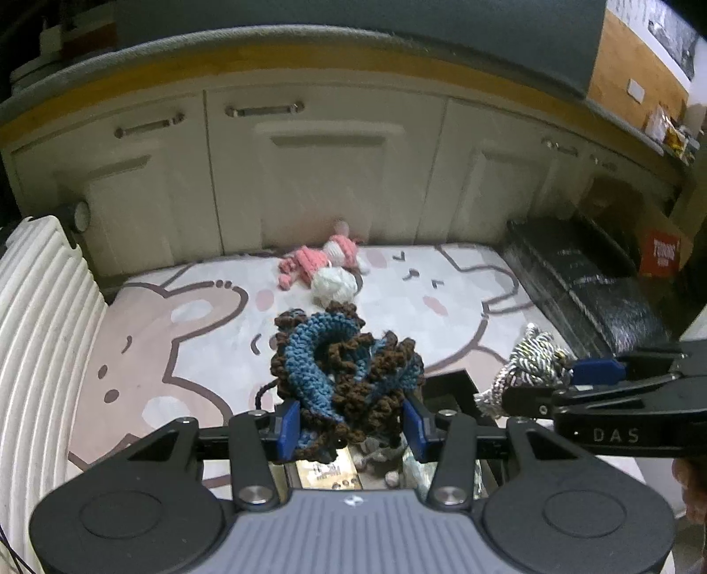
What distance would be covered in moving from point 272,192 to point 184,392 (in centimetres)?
31.4

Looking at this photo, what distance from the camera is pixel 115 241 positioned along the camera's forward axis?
0.434 metres

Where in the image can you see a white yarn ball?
(334, 285)

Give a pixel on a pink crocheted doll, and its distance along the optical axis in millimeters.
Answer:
[323, 258], 493 millimeters

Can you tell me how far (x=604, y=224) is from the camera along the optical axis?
64.2 cm

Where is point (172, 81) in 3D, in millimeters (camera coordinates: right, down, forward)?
(-218, -294, 275)

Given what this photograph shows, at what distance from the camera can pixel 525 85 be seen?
1.171 ft

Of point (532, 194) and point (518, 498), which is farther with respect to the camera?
point (532, 194)

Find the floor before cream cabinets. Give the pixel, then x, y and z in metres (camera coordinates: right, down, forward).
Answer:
[327,177], at (-0.037, -0.221, 0.467)

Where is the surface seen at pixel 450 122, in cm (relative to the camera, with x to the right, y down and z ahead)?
(15.2, -31.0, 42.8)

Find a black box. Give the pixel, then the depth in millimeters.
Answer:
[455, 384], 337 millimeters

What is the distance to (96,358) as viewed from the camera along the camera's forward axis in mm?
369

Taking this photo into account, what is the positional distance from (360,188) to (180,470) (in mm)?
499

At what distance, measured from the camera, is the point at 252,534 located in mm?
50

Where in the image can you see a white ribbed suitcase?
(40, 331)

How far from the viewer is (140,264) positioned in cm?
48.2

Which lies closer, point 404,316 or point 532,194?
point 404,316

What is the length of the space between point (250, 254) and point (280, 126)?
0.723 feet

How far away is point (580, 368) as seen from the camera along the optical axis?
18.7 cm

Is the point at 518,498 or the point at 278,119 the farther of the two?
the point at 278,119

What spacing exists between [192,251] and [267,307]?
18.2cm

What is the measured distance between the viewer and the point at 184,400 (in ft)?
1.127
